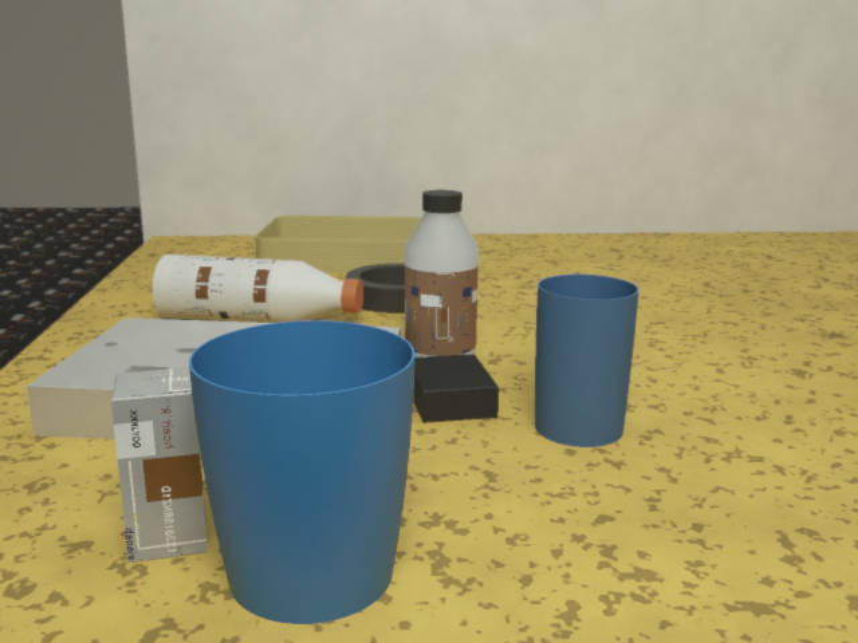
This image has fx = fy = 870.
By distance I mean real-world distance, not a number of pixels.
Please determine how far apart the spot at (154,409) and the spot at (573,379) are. 9.9 in
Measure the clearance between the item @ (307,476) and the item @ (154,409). 0.3 in
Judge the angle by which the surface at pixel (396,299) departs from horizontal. 90 degrees
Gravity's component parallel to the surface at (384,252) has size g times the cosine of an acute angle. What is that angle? 0 degrees
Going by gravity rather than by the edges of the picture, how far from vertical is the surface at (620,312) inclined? 0 degrees
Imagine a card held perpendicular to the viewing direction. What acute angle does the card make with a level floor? 73 degrees
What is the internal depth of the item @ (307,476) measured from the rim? 4.2 in
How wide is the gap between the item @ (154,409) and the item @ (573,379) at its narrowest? 8.5 in
